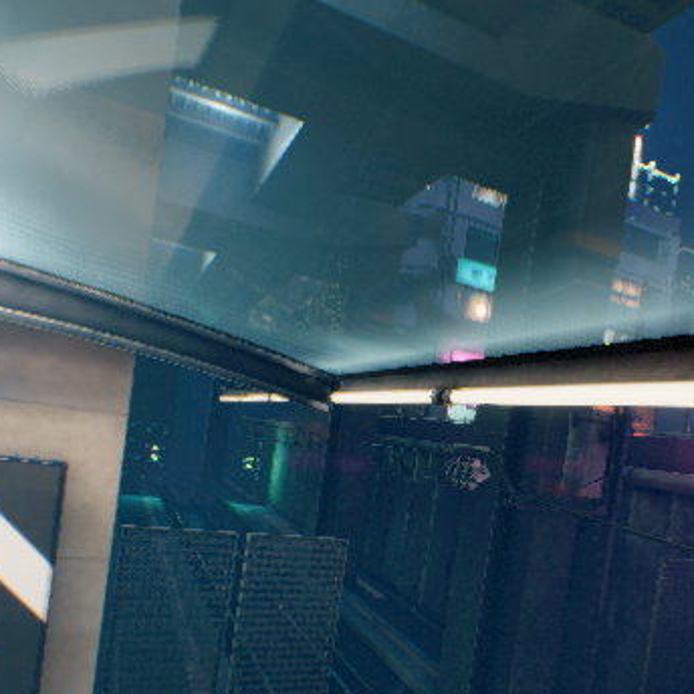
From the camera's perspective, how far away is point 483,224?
34204 millimetres

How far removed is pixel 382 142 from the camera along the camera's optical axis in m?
14.9

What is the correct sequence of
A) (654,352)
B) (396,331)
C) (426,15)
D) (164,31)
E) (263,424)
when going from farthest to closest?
(263,424) > (396,331) > (426,15) > (164,31) > (654,352)

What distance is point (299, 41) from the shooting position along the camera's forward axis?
13.2m

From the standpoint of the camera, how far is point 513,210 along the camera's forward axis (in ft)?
51.9

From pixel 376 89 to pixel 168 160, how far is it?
41.8 ft

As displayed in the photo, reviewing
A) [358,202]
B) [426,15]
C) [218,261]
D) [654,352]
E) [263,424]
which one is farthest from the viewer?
[263,424]

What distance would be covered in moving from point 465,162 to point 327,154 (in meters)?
5.95

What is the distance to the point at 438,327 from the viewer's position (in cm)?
3259

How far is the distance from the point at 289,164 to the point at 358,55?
8.30 m

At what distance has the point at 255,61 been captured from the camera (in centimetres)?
1308

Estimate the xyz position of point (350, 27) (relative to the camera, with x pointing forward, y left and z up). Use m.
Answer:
(12.39, -0.21, 5.31)

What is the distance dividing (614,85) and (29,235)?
11.8 m

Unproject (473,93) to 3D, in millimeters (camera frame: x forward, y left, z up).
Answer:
(13455, -2587, 4811)

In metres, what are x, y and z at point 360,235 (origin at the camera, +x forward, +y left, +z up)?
(26.61, -0.74, 4.13)

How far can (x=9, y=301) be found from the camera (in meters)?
5.40

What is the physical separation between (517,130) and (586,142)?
4.96ft

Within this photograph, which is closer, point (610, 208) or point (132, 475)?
point (610, 208)

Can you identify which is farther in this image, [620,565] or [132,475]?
[132,475]

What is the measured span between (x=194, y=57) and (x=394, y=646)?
601 inches

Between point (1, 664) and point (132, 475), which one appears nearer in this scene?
point (1, 664)

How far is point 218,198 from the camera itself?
25.1 meters

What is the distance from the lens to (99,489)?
6850 mm
